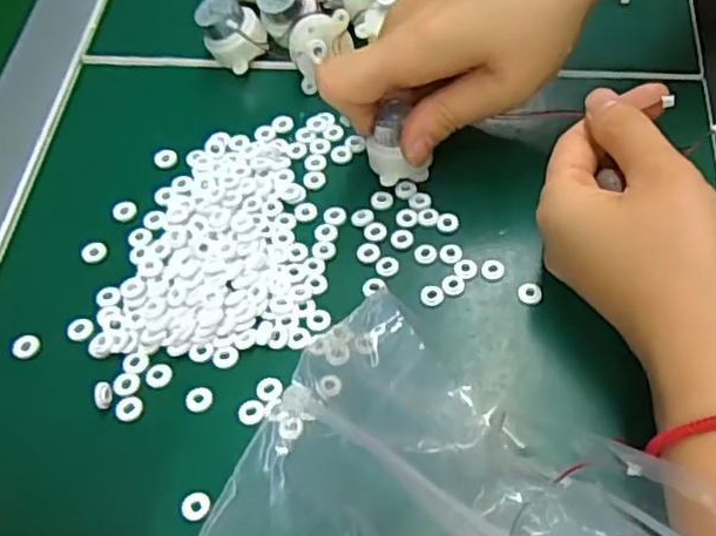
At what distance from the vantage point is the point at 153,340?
12.24 inches

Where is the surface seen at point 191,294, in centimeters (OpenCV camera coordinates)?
(-7.2, 1.4, 31.8)

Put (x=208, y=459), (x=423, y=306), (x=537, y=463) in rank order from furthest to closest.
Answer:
(x=423, y=306) > (x=208, y=459) > (x=537, y=463)

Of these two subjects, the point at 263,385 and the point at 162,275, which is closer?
the point at 263,385

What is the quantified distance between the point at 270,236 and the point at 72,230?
97 mm

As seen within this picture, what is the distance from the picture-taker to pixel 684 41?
36.3 cm

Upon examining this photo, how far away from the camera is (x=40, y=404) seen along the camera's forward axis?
0.30 m

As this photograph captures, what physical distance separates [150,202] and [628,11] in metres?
0.27

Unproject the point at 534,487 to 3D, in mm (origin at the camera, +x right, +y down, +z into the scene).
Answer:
(68, 85, 247)

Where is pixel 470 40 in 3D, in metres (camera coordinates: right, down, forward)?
(0.048, -0.093, 0.289)

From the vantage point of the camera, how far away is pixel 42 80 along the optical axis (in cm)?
41.3

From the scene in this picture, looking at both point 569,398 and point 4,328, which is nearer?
point 569,398

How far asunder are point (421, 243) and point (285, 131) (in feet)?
0.33

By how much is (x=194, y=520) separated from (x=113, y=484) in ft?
0.13

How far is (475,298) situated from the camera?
0.31 m

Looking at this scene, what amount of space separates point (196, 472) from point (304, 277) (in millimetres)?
99

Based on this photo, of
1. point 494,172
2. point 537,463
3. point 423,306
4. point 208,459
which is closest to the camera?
point 537,463

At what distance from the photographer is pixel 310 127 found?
1.217 feet

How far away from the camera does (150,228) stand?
35.0 centimetres

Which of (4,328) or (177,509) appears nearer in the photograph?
(177,509)

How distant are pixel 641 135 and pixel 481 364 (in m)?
0.11

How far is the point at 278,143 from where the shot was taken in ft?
1.21

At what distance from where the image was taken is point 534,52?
290 mm
